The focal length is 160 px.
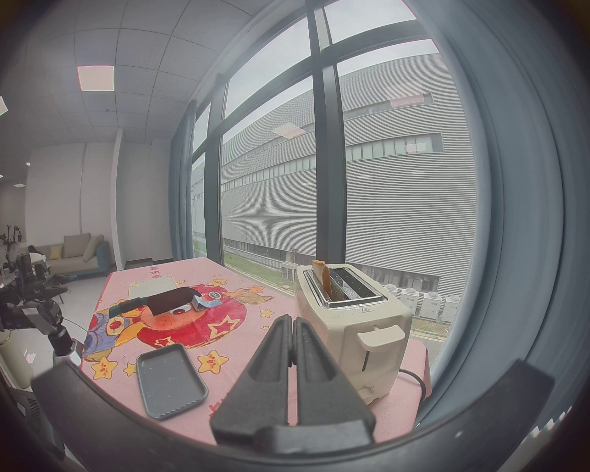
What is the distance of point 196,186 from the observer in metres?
2.067

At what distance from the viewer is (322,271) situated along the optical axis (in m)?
0.245

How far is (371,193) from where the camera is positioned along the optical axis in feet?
2.127

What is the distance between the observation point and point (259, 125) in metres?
1.134

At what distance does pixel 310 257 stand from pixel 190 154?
2326 mm

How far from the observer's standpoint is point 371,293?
0.699 feet

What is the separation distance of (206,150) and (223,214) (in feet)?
2.631

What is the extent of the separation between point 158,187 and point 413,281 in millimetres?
4234

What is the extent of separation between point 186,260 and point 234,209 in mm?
708

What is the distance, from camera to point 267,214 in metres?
1.150

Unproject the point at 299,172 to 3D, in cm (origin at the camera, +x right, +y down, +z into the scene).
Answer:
(2.4, -37.6, 92.4)

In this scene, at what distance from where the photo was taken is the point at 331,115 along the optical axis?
0.646 meters

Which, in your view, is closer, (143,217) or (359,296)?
(359,296)

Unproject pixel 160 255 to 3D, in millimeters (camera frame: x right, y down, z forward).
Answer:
(-2961, 437, 2973)

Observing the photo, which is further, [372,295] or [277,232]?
[277,232]

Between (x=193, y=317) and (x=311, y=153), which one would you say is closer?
(x=193, y=317)

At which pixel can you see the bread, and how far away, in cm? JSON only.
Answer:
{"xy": [320, 275], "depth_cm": 25.1}

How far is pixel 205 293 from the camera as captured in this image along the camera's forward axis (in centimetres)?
51.5
